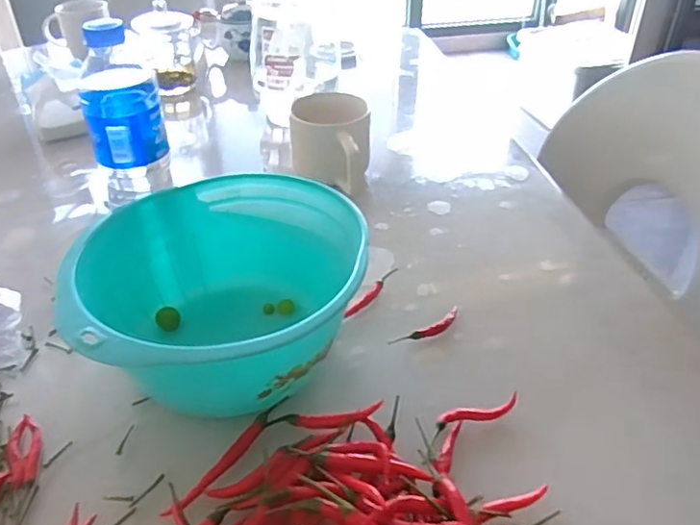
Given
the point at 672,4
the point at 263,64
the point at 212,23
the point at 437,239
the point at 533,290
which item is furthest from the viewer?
the point at 672,4

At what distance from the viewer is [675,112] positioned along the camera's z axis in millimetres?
740

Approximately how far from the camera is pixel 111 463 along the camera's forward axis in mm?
400

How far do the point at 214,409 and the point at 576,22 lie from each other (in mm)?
2666

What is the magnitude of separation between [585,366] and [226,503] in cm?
27.9

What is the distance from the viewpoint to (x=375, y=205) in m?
0.66

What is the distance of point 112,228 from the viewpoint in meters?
0.46

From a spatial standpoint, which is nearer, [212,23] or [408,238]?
[408,238]

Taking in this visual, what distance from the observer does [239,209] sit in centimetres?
52.4

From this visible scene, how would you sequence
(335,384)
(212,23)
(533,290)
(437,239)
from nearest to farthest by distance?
(335,384) < (533,290) < (437,239) < (212,23)

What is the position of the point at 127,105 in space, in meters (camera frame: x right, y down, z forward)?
(-0.178, -0.126, 0.463)

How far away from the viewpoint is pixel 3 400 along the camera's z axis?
0.44 m

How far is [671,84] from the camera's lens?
74.0cm

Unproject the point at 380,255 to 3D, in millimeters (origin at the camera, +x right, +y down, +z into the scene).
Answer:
(29, -7, 580)

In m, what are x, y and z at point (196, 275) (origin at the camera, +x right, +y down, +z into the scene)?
(-0.137, 0.011, 0.526)

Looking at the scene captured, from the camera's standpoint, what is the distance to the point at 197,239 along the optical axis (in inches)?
20.51

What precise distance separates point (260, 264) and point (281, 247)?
0.085ft

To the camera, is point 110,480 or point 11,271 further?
point 11,271

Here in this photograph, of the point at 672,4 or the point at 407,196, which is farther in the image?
the point at 672,4

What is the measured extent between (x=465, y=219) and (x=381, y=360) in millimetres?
221

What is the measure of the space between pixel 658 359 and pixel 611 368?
4.1 centimetres

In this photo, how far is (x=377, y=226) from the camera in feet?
2.05

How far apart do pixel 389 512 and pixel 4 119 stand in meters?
0.88
